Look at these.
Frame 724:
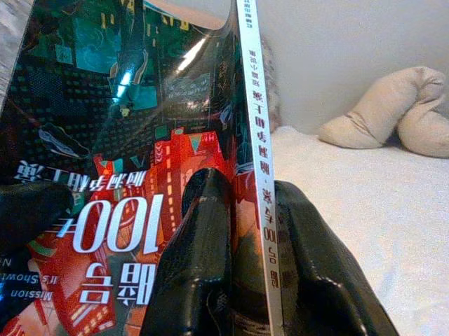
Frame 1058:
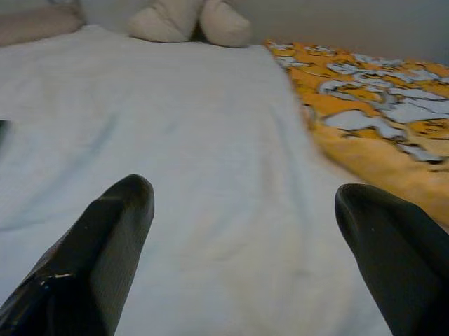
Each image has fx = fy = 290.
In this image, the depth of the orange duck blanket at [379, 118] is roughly 53 cm.
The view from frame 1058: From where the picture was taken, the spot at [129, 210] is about 8 cm away.
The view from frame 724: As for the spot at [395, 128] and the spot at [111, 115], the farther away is the spot at [395, 128].
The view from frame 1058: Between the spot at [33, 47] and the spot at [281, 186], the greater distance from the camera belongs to the spot at [33, 47].
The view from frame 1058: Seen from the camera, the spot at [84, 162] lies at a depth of 35 cm.
